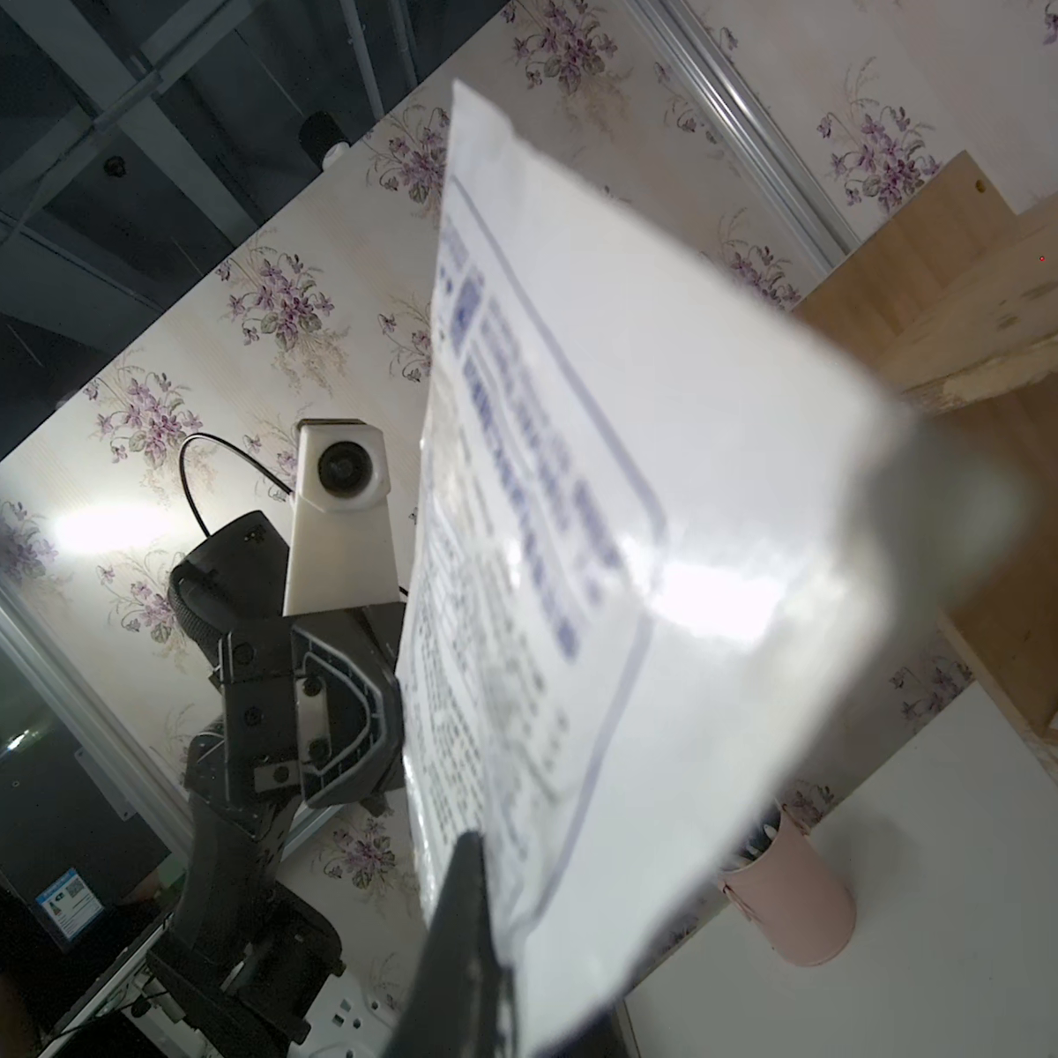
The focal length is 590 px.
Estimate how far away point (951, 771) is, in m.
0.618
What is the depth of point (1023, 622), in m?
0.341
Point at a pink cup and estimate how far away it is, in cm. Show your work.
Position in the image: (787, 890)
Edges: (760, 857), (841, 949)
Apparent span = √((841 − 760)² + (949 − 857)²) = 123 px
Actual span ≈ 11.5 cm
Depth = focal length × actual span / apparent span = 590 × 11.5 / 123 = 55.2 cm
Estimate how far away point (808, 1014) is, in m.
0.530
